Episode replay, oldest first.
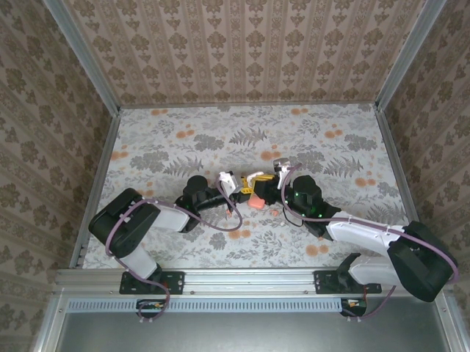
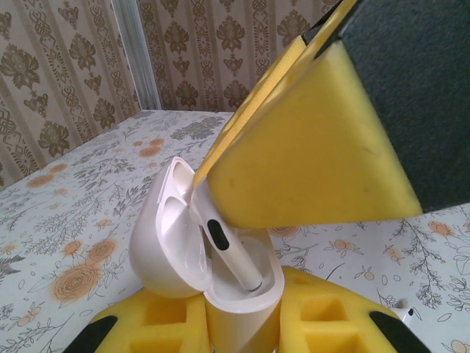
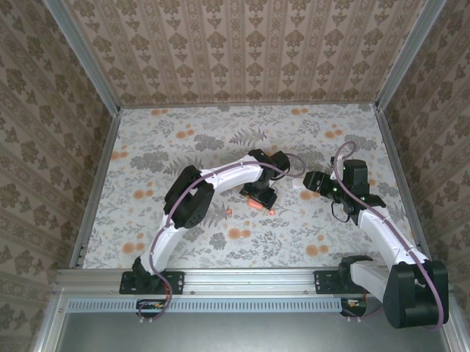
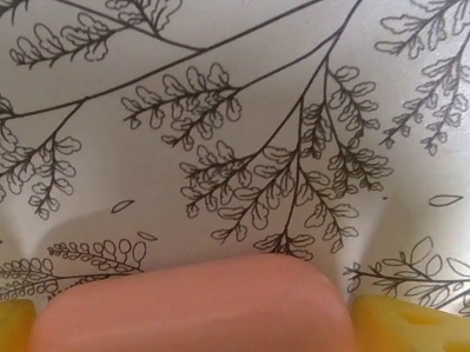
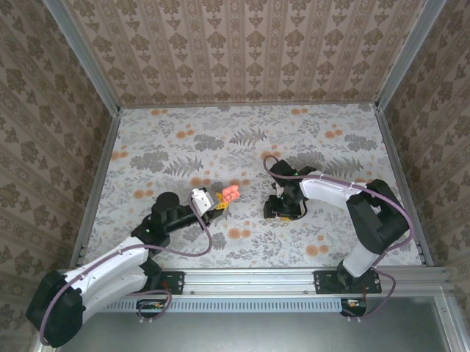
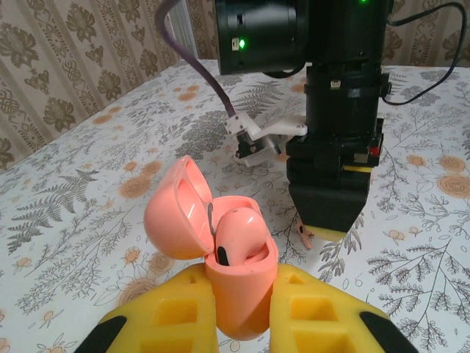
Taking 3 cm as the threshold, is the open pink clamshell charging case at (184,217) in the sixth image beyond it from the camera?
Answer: Yep.
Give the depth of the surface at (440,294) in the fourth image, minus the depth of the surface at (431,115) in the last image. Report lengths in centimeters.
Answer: -33 cm.
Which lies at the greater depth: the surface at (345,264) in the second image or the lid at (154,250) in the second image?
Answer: The surface at (345,264) in the second image.
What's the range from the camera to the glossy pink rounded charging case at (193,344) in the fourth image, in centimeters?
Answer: 8 cm.
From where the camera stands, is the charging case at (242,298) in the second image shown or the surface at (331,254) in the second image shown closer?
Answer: The charging case at (242,298) in the second image shown.
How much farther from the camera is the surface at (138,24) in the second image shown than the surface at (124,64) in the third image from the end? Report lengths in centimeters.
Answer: 62 cm.
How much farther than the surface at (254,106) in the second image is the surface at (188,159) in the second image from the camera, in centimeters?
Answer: 39 cm.
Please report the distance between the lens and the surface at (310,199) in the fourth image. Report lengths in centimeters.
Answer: 9 cm.
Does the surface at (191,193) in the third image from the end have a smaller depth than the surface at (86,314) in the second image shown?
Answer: Yep.
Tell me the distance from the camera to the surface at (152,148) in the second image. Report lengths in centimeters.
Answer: 53 cm.
